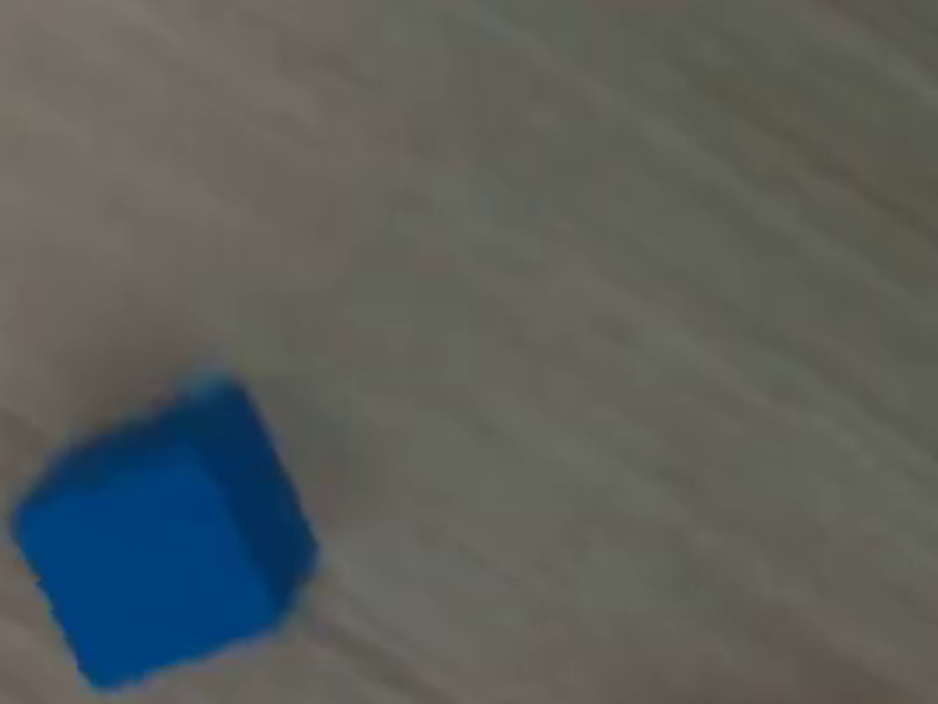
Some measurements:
What distance separates the blue cube from the camera? Tell me briefly.
=> The blue cube sits 0.253 m from the camera.
More than 0.02 m wide: is that true of the blue cube? Answer yes or no.
=> Yes.
